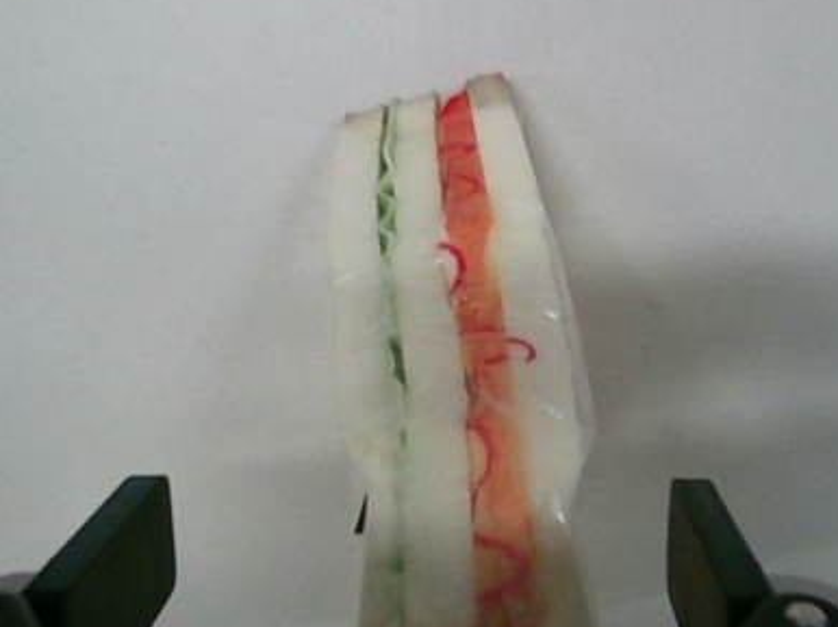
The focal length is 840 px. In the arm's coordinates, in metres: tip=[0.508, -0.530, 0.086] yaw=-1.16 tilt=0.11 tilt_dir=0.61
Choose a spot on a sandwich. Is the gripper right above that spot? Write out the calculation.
Sandwich: pixel (452, 385)
Going straight down, the gripper lands at: (427, 491)
Offset right in the image: about 0.005 m
Offset up in the image: about 0.019 m
Image right, in the arm's axes = (cos(yaw), sin(yaw)) = (cos(-1.16), sin(-1.16)) = (0.399, -0.917)
Image up, in the arm's axes = (-sin(yaw), cos(yaw)) = (0.917, 0.399)
Move = offset right * image right + offset up * image up = 0.005 * (0.399, -0.917) + 0.019 * (0.917, 0.399) = (0.019, 0.003) m
Target = tip + move = (0.508, -0.530) + (0.019, 0.003) = (0.527, -0.527) m
Distance to move = sqrt(0.019^2 + 0.003^2) = 0.019 m
Lined up (within 0.02 m)? 0.019 < 0.02, so yes
